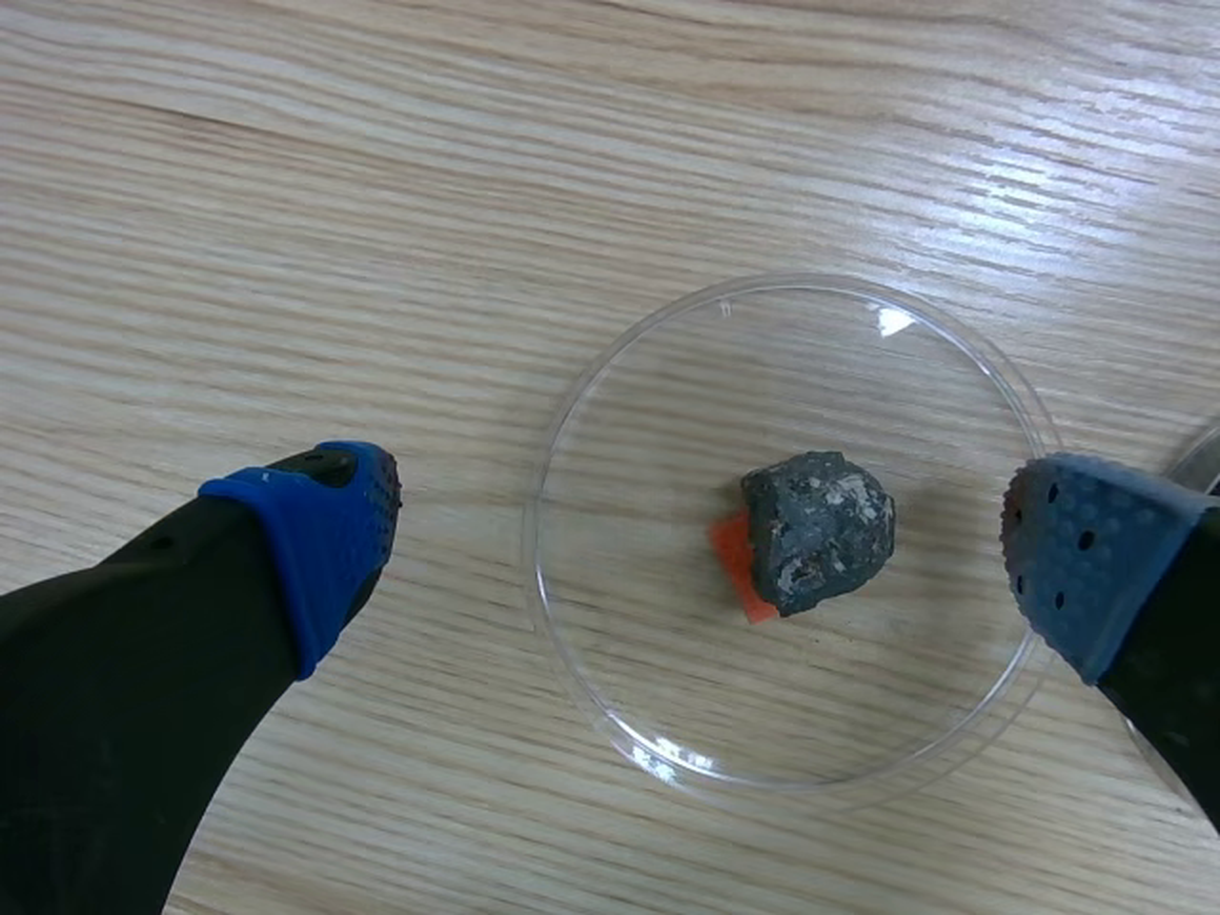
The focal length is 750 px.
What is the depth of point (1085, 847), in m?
0.14
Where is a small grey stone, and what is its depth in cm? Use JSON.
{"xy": [824, 515], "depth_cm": 12.0}
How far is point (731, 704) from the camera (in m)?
0.14
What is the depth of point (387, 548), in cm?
11.6
